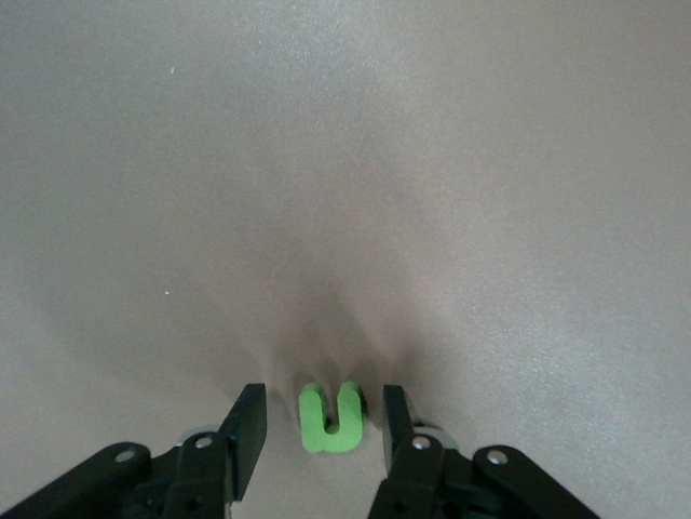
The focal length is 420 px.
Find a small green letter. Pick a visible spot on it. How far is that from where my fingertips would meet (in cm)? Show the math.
Where the fingertips would meet: pixel (322, 422), depth ≈ 16.4 cm
Small green letter: pixel (322, 435), depth ≈ 15.5 cm
Forward = object depth - fingertip depth = 15.5 - 16.4 = -0.9 cm
Right of the fingertips ≈ 0.0 cm
Down from the fingertips ≈ 0.1 cm
Distance = √(forward² + right² + down²) = √((-0.9)² + 0.0² + 0.1²) = 0.9 cm
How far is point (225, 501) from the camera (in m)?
0.086
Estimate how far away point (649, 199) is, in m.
0.144
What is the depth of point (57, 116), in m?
0.163
